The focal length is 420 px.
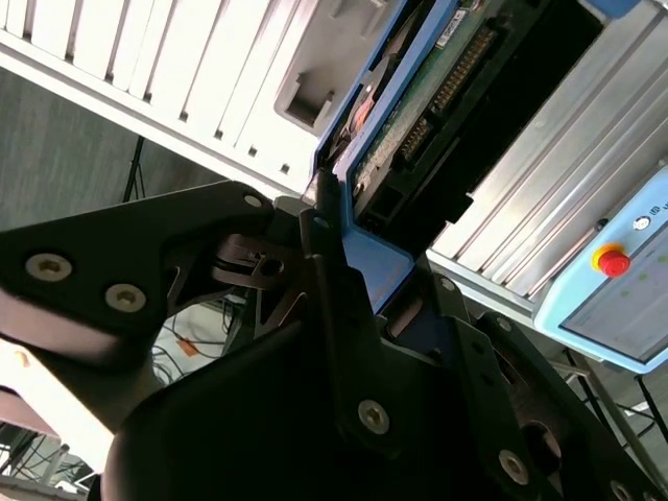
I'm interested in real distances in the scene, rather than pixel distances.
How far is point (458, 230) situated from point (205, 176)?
1010 mm

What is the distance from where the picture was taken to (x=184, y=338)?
59.76 inches

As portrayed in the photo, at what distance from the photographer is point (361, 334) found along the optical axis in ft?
0.278

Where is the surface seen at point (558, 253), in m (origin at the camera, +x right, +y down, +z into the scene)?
(0.280, 0.007, 0.509)

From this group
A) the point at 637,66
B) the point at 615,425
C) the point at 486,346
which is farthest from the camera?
the point at 615,425

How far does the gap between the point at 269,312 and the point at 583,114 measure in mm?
443

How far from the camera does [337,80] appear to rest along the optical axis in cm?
40.4

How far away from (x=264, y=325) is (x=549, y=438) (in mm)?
76

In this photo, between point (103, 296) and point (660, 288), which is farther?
point (660, 288)

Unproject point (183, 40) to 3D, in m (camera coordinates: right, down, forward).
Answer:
(-0.145, -0.200, 0.397)

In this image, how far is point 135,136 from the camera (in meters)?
1.262

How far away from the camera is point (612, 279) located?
1.593 ft

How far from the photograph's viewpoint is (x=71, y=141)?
4.207 feet

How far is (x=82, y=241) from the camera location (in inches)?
3.02

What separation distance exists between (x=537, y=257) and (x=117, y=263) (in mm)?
527

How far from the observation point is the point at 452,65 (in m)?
0.112

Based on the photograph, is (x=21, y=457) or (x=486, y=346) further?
(x=21, y=457)

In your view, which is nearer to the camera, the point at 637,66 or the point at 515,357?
the point at 515,357

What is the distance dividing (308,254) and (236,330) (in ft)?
3.928

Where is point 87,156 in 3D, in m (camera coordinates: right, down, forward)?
(-0.782, -0.290, 1.306)

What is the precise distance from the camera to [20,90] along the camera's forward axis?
121.2cm

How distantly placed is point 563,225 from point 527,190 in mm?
70

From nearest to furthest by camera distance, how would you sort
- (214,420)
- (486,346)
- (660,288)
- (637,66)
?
(214,420) → (486,346) → (637,66) → (660,288)
